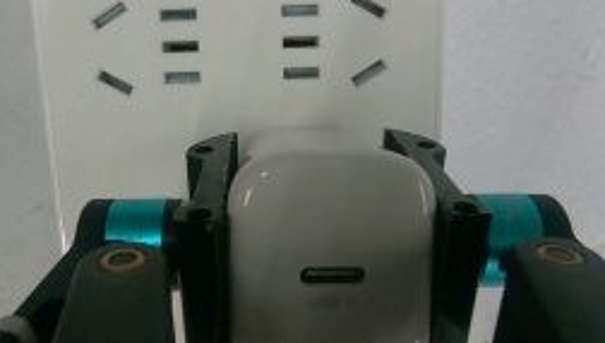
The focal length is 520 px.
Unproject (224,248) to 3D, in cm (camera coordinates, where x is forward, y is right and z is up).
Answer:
(6.4, -1.0, -1.0)

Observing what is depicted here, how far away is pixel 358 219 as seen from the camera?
63mm

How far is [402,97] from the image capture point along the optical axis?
114 mm

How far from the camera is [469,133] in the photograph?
0.482ft

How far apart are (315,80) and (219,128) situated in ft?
0.075

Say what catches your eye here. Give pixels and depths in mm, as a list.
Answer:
- small white charger block (330, 320): 65 mm

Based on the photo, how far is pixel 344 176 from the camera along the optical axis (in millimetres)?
62

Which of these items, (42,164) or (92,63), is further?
(42,164)

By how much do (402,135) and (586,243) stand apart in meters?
0.092

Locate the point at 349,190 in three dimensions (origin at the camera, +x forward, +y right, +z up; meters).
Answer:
(0.063, 0.005, -0.002)

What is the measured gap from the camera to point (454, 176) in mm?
148

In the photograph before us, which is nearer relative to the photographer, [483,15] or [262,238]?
[262,238]

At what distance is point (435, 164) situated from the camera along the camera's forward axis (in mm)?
81

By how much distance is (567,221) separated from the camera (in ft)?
0.245

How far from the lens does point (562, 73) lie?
0.146 meters

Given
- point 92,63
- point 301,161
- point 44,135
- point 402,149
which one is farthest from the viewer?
point 44,135

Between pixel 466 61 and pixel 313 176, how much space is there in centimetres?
9.7

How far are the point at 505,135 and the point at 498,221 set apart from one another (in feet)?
0.262
